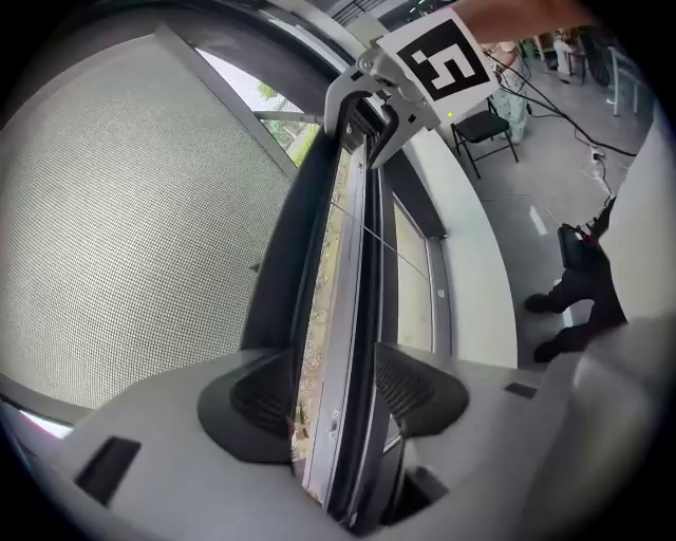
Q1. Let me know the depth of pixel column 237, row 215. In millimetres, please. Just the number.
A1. 360

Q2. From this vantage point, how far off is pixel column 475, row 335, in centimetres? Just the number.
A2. 54.6

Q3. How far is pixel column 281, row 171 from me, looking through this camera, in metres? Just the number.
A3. 0.503

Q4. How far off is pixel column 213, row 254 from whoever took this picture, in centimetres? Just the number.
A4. 30.6

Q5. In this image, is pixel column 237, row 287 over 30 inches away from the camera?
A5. No

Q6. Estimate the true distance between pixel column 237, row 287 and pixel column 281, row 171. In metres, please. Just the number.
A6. 0.425

